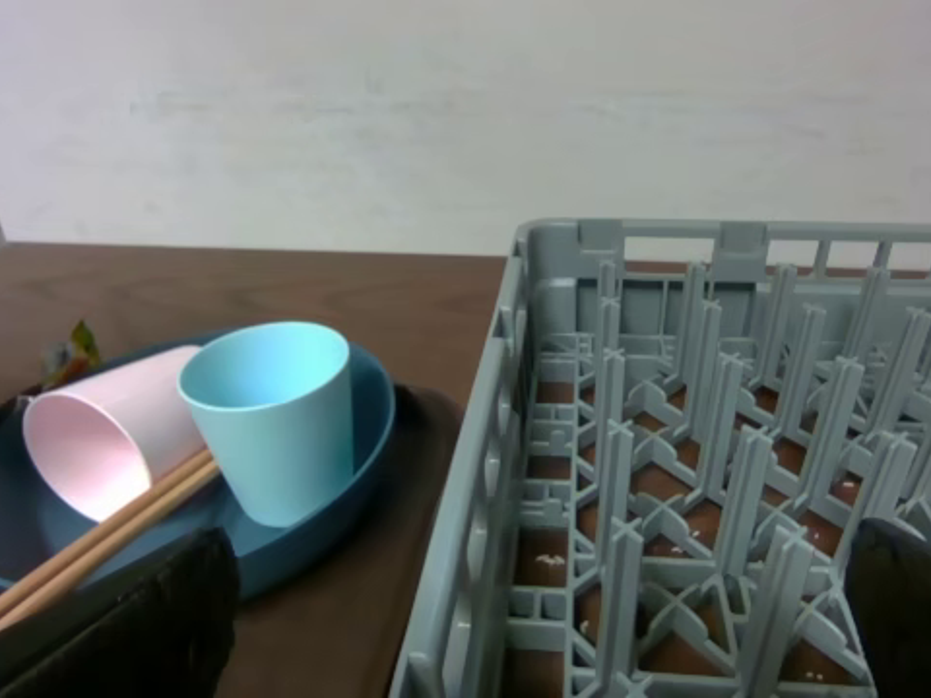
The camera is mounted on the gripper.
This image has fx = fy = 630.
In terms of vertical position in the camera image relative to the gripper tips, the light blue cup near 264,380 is further up.
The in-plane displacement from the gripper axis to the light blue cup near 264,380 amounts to 13.2cm left and 7.5cm down.
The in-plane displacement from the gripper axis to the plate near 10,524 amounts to 23.8cm left and 12.2cm down.
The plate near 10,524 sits 30.8cm from the gripper's fingertips.
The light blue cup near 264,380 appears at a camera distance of 31.3cm.
